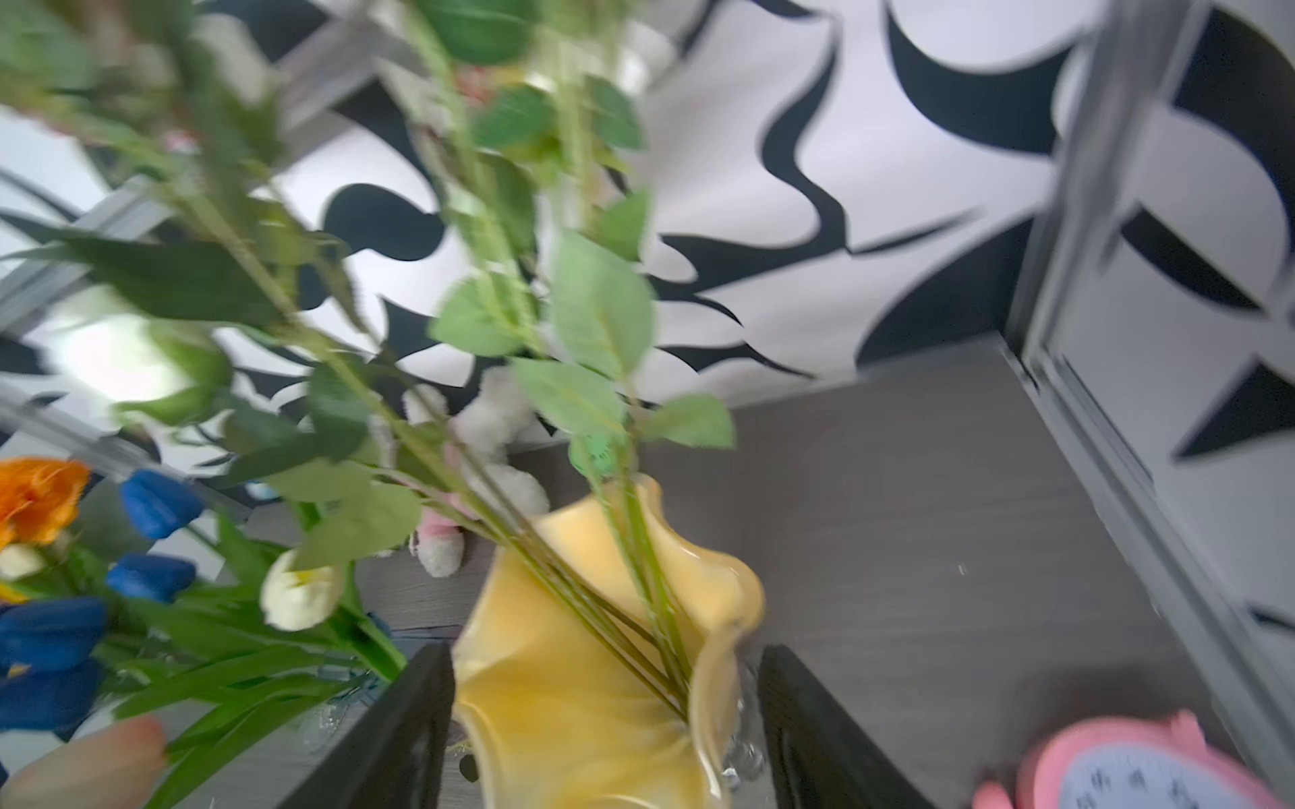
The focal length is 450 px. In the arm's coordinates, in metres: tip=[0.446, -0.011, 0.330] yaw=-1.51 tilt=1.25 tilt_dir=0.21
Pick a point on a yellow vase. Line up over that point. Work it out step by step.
Yellow vase: pixel (541, 762)
Spot straight below the gripper: (814, 802)
Error right in the image ≈ -0.087 m
Error up in the image ≈ 0.000 m
Image right, in the arm's axes = (cos(yaw), sin(yaw)) = (cos(-1.51), sin(-1.51)) = (0.061, -0.998)
Image up, in the arm's axes = (-sin(yaw), cos(yaw)) = (0.998, 0.061)
Move = error right × image right + error up × image up = -0.087 × (0.061, -0.998) + 0.000 × (0.998, 0.061) = (-0.005, 0.087) m
Goal = tip + move = (0.446, -0.011) + (-0.005, 0.087) = (0.441, 0.076) m
Distance to move = √((-0.005)² + 0.087²) = 0.087 m
Lined up before moving (within 0.02 m)? 0.087 ≥ 0.02, so no
